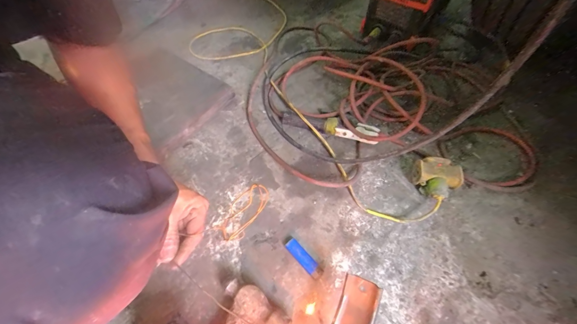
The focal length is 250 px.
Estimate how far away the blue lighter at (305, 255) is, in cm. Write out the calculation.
Opposite edges: (285, 238), (320, 276)
True size ≈ 9.5 cm
Size in pixels = √((320 − 285)² + (276 − 238)²) = 52 px
Depth = focal length × true size ÷ size in pixels = 250 × 9.5 ÷ 52 = 45.7 cm
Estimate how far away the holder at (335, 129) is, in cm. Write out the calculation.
Opposite edges: (281, 121), (378, 142)
True size ≈ 23.6 cm
Size in pixels = √((378 − 281)² + (142 − 121)²) = 99 px
Depth = focal length × true size ÷ size in pixels = 250 × 23.6 ÷ 99 = 59.6 cm
